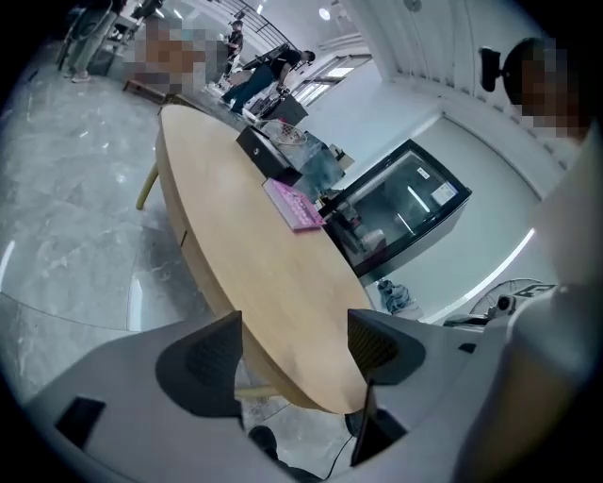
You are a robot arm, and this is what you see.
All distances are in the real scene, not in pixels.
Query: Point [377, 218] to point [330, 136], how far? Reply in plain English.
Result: I get 81.2 inches.
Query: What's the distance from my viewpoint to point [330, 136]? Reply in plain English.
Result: Approximately 76.3 inches.
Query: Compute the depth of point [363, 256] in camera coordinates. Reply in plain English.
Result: 23.5 inches or so.
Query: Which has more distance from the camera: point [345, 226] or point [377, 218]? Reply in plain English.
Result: That's point [345, 226].
